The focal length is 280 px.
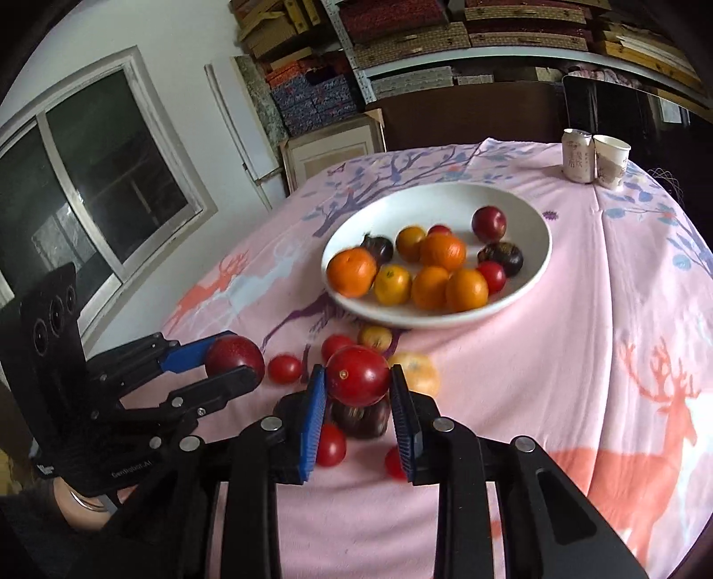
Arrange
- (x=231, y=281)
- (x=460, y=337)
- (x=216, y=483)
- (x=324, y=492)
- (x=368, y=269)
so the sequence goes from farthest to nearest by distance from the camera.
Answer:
(x=231, y=281) → (x=368, y=269) → (x=460, y=337) → (x=324, y=492) → (x=216, y=483)

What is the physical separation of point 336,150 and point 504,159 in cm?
105.4

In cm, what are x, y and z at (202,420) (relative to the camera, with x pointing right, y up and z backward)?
(-16.6, -12.4, -23.9)

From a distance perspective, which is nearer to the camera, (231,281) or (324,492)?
(324,492)

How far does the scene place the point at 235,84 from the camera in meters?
1.067

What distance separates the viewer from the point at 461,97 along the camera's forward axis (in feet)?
2.895

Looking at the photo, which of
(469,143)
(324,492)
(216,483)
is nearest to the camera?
(216,483)

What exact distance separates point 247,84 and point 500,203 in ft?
5.456

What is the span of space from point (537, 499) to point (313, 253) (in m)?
0.400

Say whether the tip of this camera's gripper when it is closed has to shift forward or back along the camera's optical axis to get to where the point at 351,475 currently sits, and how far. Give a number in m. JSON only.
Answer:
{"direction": "forward", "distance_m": 0.037}

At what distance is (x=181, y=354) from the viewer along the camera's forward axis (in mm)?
155

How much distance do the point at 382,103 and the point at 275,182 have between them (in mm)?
803

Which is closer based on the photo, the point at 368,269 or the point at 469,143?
the point at 368,269

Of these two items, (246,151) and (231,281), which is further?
(246,151)

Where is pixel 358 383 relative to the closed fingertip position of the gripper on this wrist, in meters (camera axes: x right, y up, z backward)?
(-0.001, 0.001, 0.010)

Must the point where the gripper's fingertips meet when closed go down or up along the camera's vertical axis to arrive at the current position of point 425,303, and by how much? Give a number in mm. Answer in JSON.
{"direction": "up", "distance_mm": 37}

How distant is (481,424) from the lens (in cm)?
16.4

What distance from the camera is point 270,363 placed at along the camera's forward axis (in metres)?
0.240

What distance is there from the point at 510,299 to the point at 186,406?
225 mm

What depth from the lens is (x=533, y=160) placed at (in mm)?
423

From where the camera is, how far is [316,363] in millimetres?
255

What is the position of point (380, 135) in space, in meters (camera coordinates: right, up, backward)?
(0.103, 0.805, -1.131)

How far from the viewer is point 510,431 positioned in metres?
0.151

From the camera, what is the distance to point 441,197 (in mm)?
358

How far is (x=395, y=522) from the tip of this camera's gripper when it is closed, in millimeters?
104

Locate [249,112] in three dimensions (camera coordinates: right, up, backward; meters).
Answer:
(-0.635, 1.114, -1.213)

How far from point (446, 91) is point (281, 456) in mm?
1344
